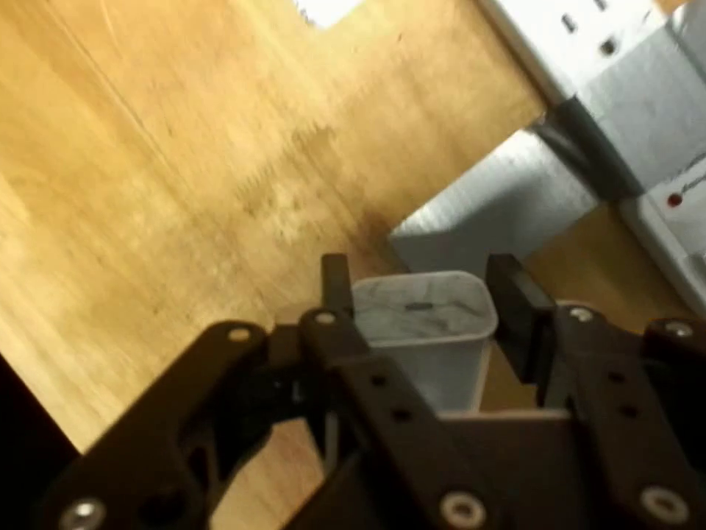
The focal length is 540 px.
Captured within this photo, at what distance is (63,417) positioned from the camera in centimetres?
30.2

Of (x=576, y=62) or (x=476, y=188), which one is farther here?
(x=476, y=188)

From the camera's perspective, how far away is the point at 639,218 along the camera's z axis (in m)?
0.22

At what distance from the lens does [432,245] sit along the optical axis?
0.829 ft

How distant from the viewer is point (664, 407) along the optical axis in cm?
11.9

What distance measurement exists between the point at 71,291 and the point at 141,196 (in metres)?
0.07

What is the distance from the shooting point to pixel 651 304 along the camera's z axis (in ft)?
0.82

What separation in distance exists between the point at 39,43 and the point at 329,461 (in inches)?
10.71

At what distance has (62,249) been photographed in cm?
28.7

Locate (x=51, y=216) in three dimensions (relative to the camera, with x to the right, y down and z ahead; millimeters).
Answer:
(-162, -26, 285)

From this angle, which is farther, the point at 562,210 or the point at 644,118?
the point at 562,210

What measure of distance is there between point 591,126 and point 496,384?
125 millimetres

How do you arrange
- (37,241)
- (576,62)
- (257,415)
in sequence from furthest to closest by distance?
(37,241), (576,62), (257,415)

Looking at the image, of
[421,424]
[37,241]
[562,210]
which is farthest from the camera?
[37,241]

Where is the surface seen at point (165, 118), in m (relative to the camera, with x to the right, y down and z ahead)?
(-0.094, -0.074, 0.268)

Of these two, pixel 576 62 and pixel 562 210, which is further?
pixel 562 210

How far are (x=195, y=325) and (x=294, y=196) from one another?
8.7cm

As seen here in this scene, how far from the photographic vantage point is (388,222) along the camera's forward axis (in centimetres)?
26.1

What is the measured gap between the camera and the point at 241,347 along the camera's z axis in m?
0.11

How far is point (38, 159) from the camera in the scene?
280 mm

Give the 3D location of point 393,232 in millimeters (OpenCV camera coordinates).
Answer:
(19, -15, 255)

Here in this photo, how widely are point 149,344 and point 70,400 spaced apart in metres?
0.06

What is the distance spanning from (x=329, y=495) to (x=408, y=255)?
0.18 meters
